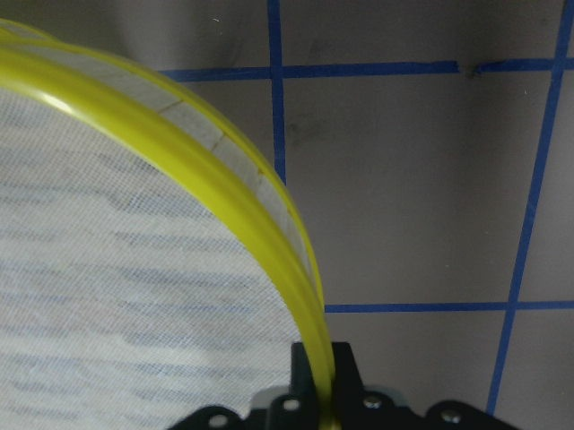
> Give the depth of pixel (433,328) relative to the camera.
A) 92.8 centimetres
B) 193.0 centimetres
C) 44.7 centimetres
C)
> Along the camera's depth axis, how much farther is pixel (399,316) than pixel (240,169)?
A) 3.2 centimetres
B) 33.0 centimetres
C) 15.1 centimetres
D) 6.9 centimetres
B)
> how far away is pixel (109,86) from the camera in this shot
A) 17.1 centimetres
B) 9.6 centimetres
B)
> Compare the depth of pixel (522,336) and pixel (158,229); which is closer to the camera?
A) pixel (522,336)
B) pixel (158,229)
B)
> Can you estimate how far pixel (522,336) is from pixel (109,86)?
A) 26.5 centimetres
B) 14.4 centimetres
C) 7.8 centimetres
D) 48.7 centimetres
D)
